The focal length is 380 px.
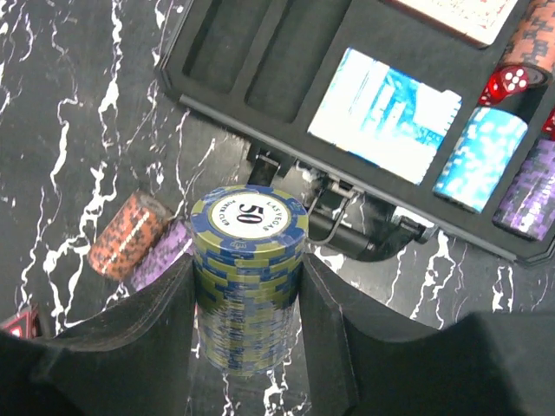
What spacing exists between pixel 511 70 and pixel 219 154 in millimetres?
228

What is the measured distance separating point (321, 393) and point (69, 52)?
1.140 ft

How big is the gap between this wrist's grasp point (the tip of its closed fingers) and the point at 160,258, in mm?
177

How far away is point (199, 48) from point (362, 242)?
0.204 meters

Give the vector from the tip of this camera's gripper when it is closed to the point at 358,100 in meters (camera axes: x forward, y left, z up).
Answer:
(0.123, -0.069, 0.097)

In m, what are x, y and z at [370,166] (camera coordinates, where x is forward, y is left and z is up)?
(0.284, -0.069, 0.030)

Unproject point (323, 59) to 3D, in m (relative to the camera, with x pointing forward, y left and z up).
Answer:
(0.297, -0.036, 0.116)

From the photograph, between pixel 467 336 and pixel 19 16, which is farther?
pixel 19 16

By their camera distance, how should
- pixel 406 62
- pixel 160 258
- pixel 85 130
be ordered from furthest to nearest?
pixel 85 130
pixel 160 258
pixel 406 62

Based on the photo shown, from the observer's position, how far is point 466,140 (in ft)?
0.915

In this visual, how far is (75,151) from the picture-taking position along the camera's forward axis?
0.329 m

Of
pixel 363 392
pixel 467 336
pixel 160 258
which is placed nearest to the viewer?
pixel 467 336

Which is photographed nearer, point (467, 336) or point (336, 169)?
point (467, 336)

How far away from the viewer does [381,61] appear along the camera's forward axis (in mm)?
276

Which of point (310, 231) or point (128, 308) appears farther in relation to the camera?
point (310, 231)

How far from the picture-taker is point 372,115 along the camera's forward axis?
0.273 m

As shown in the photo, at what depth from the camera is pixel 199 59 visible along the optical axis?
0.959 ft

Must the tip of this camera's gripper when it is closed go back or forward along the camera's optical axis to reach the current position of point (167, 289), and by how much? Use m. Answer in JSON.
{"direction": "back", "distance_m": 0.048}

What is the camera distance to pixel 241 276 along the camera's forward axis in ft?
0.381

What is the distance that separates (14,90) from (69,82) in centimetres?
5.2

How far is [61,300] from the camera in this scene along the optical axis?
0.341 m

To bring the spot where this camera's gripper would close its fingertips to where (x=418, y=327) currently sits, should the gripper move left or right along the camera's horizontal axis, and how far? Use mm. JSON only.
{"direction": "right", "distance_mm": 40}

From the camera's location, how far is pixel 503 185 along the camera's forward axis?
289mm

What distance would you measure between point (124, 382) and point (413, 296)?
333 mm

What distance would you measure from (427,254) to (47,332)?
1.194ft

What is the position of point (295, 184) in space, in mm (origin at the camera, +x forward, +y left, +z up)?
(331, -15, 21)

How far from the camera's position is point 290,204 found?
13.7cm
